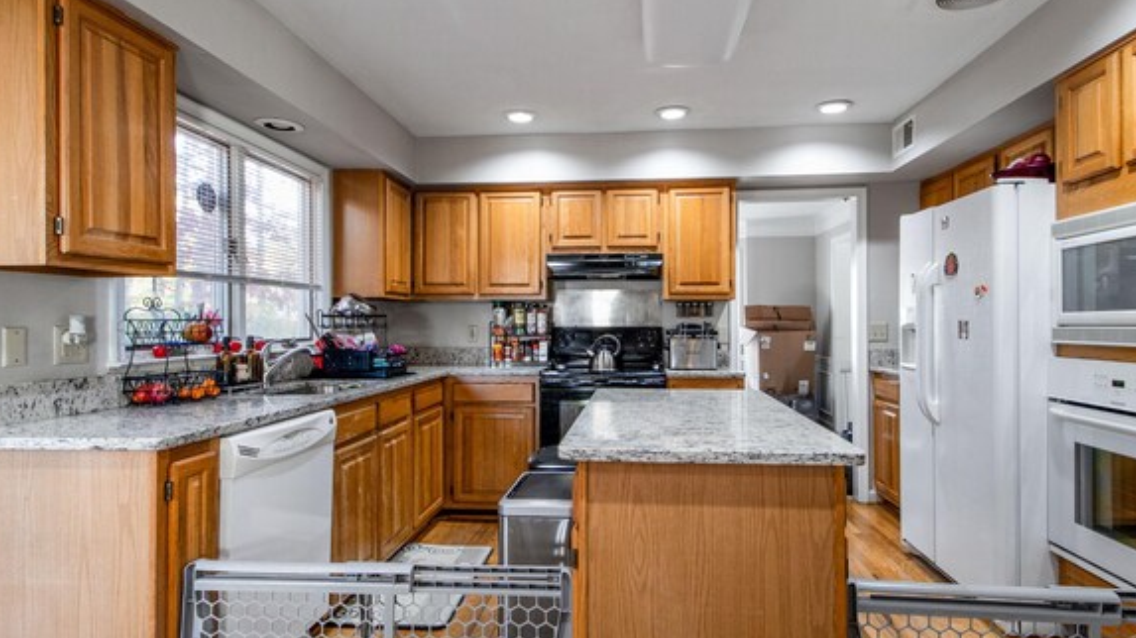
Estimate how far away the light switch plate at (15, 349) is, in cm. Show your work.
Edges: (14, 326), (13, 367)
Real span ≈ 11.9 cm
Span in the image = √((14 - 13)² + (367 - 326)²) = 41 px
Focal length ≈ 600 px
Distance from the camera = focal length × real span / span in the image = 600 × 11.9 / 41 = 174.1 cm
